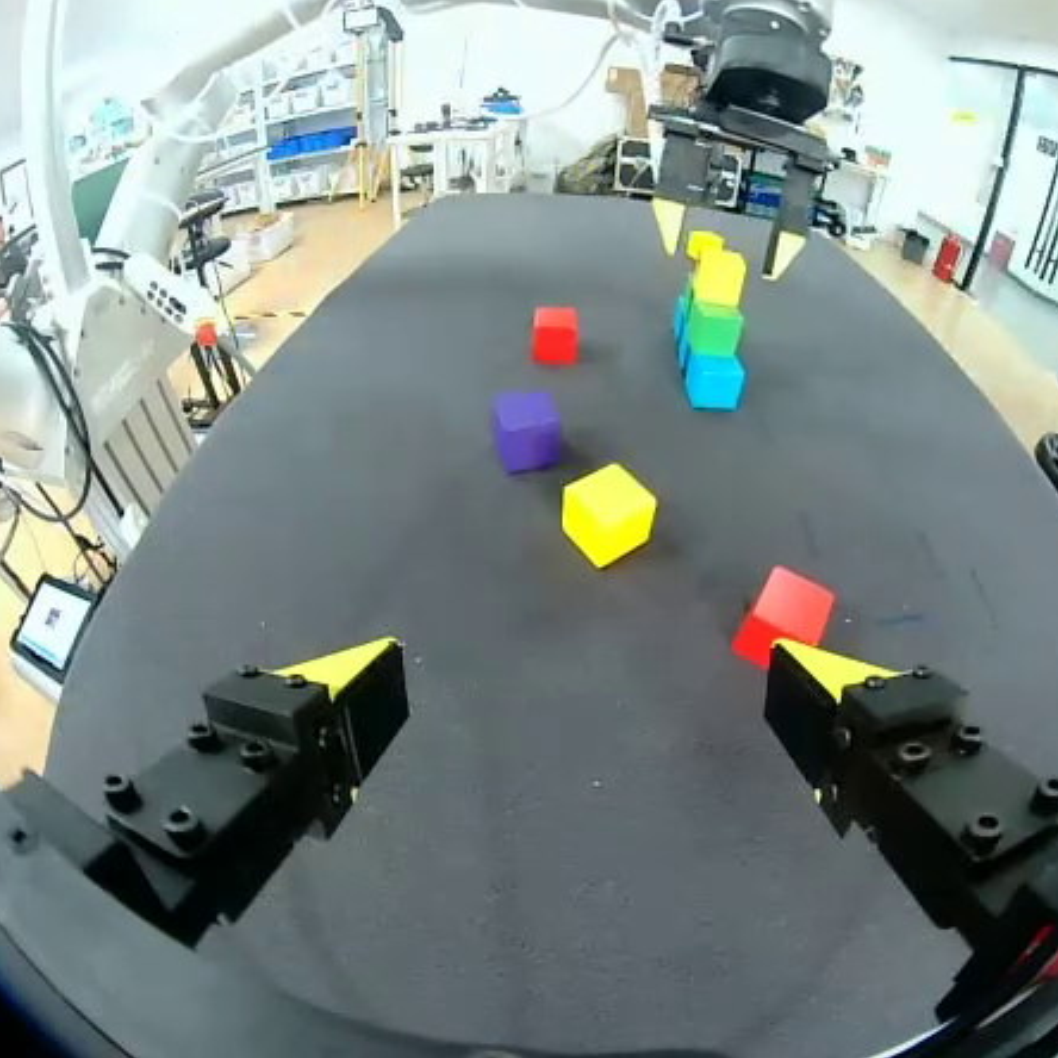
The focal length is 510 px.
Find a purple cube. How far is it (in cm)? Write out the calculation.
Location: (527, 427)
Edges: (527, 391), (527, 470)
Apparent size = 470 − 391 = 79 px
True size ≈ 4.2 cm
Depth = focal length × true size ÷ apparent size = 510 × 4.2 ÷ 79 = 27.1 cm
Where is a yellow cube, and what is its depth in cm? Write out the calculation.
Location: (606, 506)
Edges: (577, 482), (639, 545)
Apparent size = √((639 − 577)² + (545 − 482)²) = 88 px
True size ≈ 4.1 cm
Depth = focal length × true size ÷ apparent size = 510 × 4.1 ÷ 88 = 23.8 cm
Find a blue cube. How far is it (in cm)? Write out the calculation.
Location: (713, 380)
Edges: (685, 382), (744, 382)
Apparent size = 744 − 685 = 59 px
True size ≈ 3.9 cm
Depth = focal length × true size ÷ apparent size = 510 × 3.9 ÷ 59 = 33.7 cm
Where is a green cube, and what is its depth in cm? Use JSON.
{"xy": [713, 332], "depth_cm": 31.3}
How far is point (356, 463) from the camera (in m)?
0.264
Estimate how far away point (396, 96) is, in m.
3.023
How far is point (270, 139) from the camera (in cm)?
307.1
